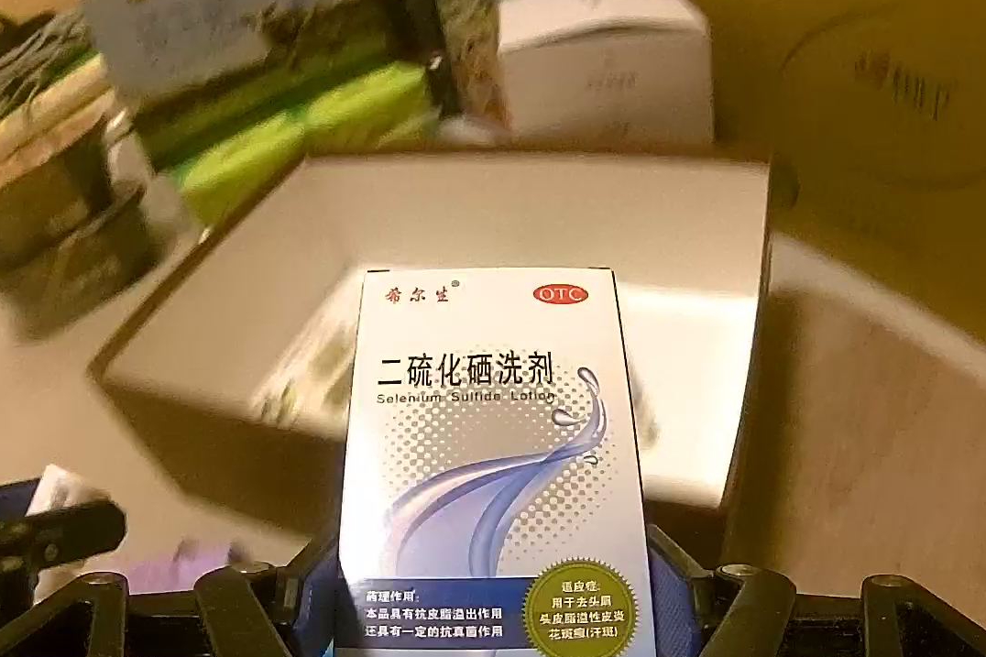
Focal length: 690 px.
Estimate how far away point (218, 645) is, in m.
0.07
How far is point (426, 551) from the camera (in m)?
0.12
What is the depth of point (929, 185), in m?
0.35
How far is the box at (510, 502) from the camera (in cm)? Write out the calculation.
Physical size ≈ 5.5 cm
Edges: (344, 499), (642, 506)
Size in pixels = √((642 - 344)² + (506 - 499)²) = 298 px
Distance from the camera = focal length · physical size / size in pixels = 690 · 5.5 / 298 = 12.7 cm
